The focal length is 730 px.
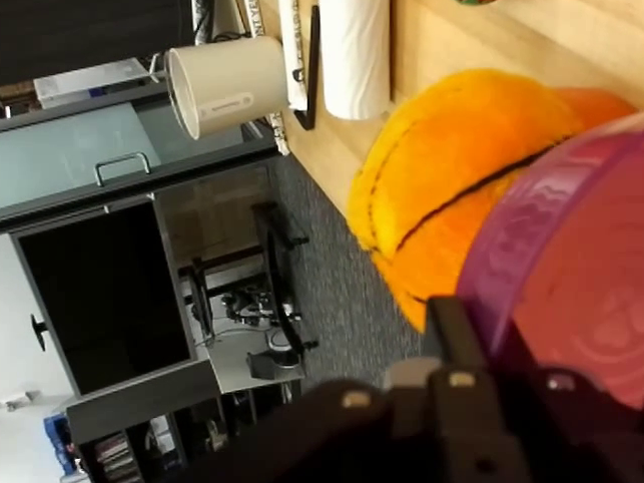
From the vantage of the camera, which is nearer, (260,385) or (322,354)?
(322,354)

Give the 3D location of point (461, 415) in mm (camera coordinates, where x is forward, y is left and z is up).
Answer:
(113, -22, -27)

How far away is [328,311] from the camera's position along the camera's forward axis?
452.3 centimetres

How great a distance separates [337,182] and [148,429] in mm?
4905

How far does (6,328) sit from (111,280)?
28.44 inches

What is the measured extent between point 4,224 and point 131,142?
0.859 meters

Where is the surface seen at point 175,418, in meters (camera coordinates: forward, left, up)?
(5.295, 1.055, -1.280)

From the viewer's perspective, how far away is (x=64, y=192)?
398.2 cm

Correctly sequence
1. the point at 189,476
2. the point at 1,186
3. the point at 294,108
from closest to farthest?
the point at 189,476, the point at 294,108, the point at 1,186

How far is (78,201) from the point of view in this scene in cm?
395.3

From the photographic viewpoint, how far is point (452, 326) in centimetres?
14.9

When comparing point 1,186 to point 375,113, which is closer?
point 375,113

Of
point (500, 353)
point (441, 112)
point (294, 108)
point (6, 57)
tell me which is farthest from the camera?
point (6, 57)

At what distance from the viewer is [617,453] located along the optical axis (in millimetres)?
97

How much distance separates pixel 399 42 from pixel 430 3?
63 mm

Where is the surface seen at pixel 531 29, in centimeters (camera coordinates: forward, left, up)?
(41.1, -11.7, 11.8)

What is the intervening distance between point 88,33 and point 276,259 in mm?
3686

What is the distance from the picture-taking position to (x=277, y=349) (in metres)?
5.295

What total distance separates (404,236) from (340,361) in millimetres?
4395

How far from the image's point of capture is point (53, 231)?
13.100 ft

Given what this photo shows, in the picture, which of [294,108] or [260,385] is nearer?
[294,108]

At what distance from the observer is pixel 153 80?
4.743m

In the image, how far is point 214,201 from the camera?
470.2 centimetres
